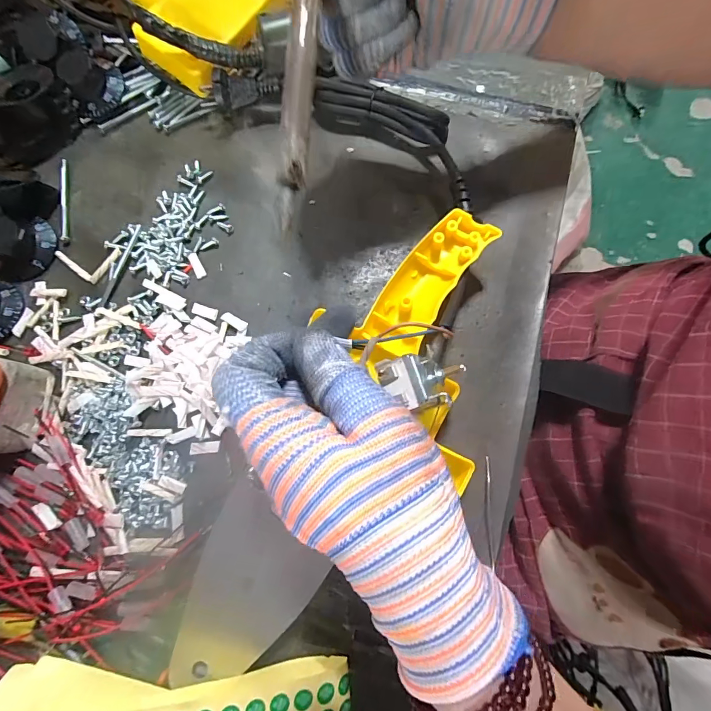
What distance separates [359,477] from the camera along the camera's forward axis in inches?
5.10

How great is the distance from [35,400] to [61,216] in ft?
0.465

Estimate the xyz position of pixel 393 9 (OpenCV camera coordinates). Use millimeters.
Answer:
(17, -159, 181)

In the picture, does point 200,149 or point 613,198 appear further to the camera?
point 613,198

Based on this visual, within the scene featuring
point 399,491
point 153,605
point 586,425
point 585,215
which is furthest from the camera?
point 585,215

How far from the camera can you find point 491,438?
250 millimetres

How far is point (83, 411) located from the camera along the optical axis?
0.841ft

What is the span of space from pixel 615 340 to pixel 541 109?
0.188 metres

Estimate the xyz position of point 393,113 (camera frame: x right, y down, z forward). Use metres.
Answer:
(0.028, -0.179, 0.290)

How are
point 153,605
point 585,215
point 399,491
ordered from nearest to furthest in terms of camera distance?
point 399,491
point 153,605
point 585,215

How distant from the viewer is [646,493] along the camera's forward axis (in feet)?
0.726

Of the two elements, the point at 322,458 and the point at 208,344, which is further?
the point at 208,344

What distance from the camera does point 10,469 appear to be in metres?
0.250

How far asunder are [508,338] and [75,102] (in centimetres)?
37.8

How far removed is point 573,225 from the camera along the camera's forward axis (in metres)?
1.076

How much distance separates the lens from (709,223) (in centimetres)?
111.6

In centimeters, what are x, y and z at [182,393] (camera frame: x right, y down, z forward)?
(-11.3, 2.5, 25.7)

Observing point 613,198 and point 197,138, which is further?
point 613,198

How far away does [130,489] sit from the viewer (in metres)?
0.245

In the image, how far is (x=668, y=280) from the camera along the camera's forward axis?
0.295m

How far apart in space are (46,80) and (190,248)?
17.8 cm

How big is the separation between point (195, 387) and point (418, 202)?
0.202 meters
